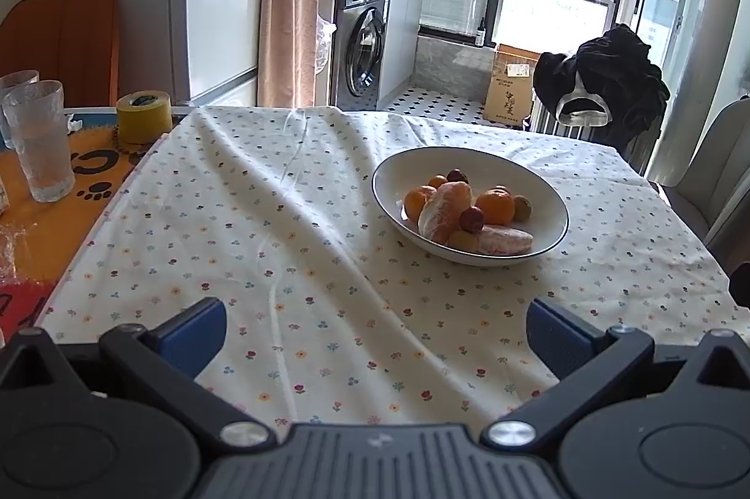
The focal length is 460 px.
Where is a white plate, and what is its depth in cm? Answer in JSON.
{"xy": [409, 169], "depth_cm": 51.0}
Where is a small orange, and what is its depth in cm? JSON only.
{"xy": [498, 205], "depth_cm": 45.3}
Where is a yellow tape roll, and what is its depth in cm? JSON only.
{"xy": [143, 114], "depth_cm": 54.2}
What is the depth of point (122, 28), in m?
1.006
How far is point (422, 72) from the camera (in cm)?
302.8
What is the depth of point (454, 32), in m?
2.927
